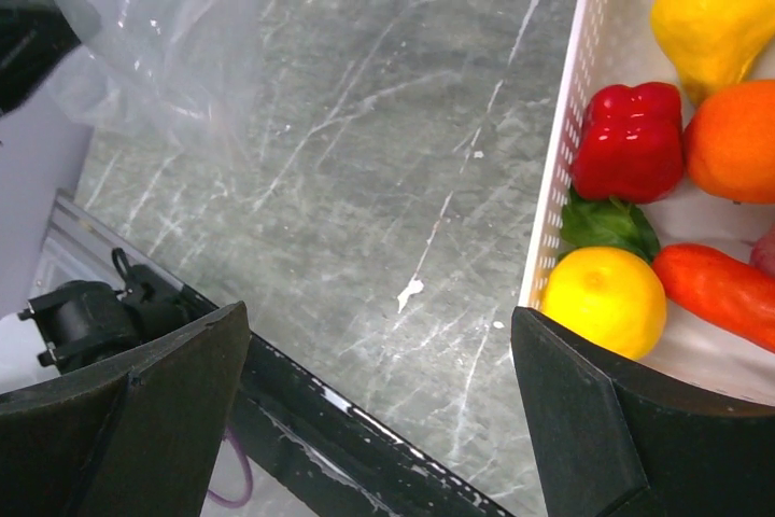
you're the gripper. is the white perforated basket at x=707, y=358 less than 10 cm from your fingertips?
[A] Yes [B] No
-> B
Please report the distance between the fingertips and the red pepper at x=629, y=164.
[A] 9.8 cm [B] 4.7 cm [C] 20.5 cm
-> C
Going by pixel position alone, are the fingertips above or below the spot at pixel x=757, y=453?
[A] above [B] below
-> A
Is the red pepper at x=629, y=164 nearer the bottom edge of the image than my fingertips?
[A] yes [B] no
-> B
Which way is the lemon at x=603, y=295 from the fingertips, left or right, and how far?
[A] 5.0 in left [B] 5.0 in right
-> B
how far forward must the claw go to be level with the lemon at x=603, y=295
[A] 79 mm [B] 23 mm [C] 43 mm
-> A
